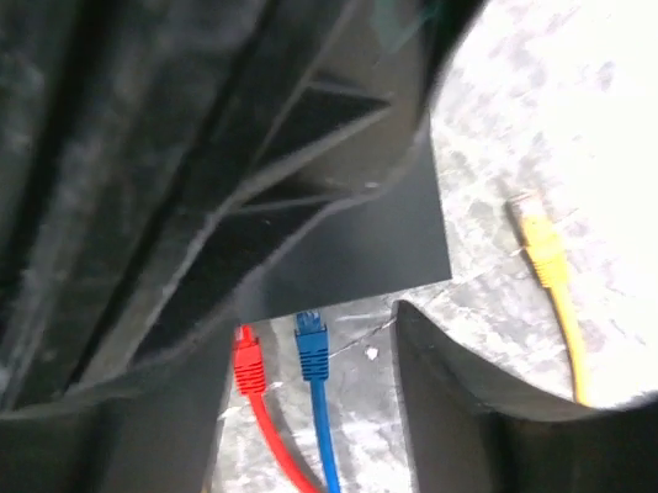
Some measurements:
- If the robot exchanged the positions of the red plug at (248, 353) and the yellow plug at (540, 238), would the red plug at (248, 353) appear on the left or right of the yellow plug at (540, 238)?
- right
- After turning the image a quarter turn clockwise, would the red plug at (248, 353) sit below or above the yellow plug at (540, 238)?
- above
- Which of the yellow plug at (540, 238) or the red plug at (248, 353) leaves more empty space between itself and the top of the image?
- the red plug
